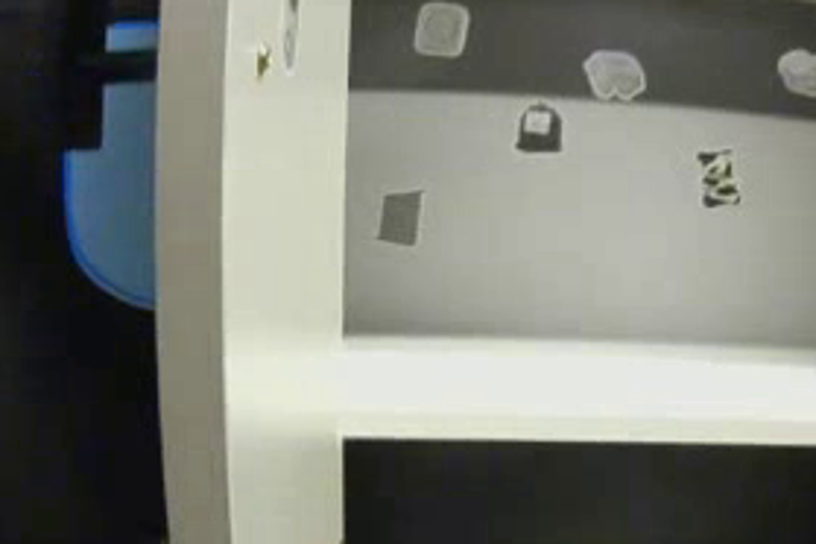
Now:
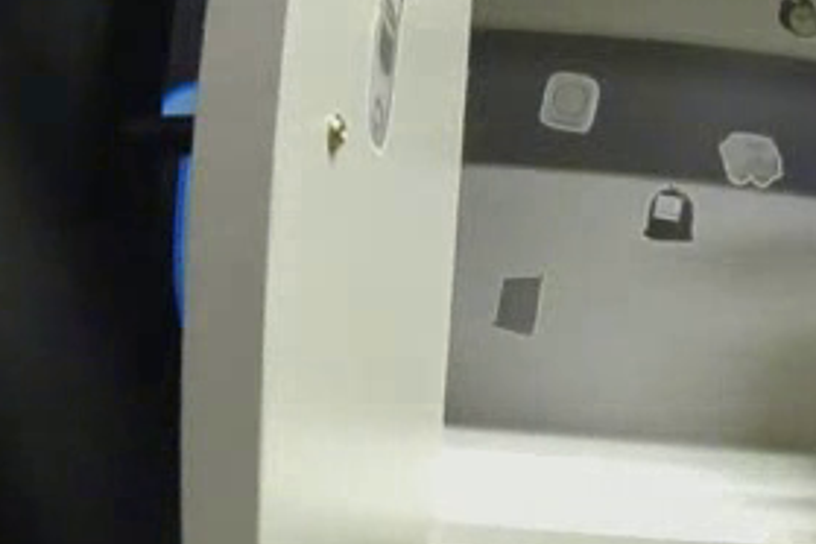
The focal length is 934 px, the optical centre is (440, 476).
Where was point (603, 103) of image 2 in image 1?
[473, 29]
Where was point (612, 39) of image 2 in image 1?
out of view
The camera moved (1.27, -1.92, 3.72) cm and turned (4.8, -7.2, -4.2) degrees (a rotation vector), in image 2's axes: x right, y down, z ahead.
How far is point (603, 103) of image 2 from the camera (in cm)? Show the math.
Same point in image 1: (473, 29)
Lens distortion: too large to triangulate
Depth ~ 60.9 cm
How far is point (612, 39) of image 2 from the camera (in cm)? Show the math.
Same point in image 1: out of view, so can't triangulate
Depth ~ 59.7 cm
